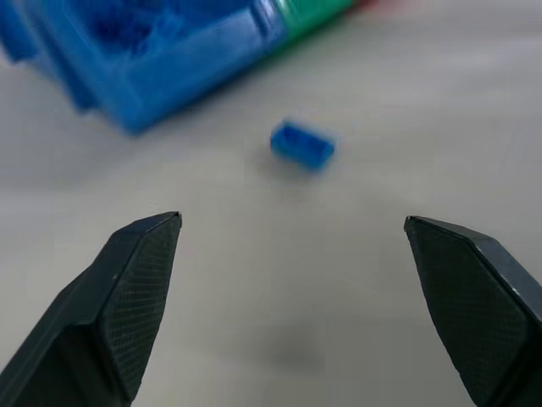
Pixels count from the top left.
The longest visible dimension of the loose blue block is 32 mm.
